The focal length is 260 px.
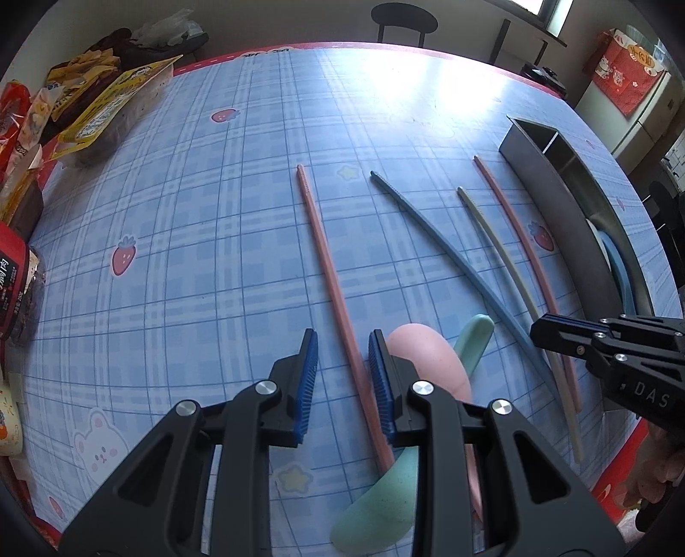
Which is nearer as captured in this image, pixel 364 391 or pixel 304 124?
pixel 364 391

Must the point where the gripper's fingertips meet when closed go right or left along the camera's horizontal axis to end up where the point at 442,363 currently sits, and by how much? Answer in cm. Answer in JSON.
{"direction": "right", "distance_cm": 4.7}

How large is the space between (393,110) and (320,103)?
0.071 metres

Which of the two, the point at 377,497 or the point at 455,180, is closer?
the point at 377,497

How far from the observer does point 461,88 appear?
26.6 cm

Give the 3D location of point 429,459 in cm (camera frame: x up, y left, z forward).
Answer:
(-4.4, -2.1, 5.0)

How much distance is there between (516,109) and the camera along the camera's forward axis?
0.882ft

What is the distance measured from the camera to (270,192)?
0.165 meters

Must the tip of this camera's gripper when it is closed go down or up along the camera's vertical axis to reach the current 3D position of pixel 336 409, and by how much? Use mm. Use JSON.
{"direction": "down", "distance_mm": 30}

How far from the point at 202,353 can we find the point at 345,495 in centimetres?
10.5

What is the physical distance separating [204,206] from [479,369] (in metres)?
0.200

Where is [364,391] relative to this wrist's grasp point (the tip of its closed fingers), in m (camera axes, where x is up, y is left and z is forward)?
(-0.022, -0.011, -0.012)

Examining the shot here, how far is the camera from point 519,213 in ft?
0.582

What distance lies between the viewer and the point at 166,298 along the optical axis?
131 millimetres

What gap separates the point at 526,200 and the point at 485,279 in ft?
0.346

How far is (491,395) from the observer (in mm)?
121

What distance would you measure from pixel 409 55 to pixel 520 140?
27.0cm

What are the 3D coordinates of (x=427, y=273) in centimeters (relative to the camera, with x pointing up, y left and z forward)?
(0.1, -5.0, 14.9)

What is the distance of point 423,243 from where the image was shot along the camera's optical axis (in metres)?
0.157

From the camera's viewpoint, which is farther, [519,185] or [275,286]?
[519,185]

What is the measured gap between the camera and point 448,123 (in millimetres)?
219

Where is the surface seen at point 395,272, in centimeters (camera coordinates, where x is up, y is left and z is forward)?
(0.1, -3.0, 14.8)

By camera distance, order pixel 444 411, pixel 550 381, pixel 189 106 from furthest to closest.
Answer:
pixel 189 106, pixel 550 381, pixel 444 411

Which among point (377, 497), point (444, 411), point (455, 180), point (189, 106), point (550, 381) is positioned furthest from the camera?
point (189, 106)

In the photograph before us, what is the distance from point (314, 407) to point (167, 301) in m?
0.102

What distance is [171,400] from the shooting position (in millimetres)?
108

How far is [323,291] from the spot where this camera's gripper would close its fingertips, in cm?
3.0
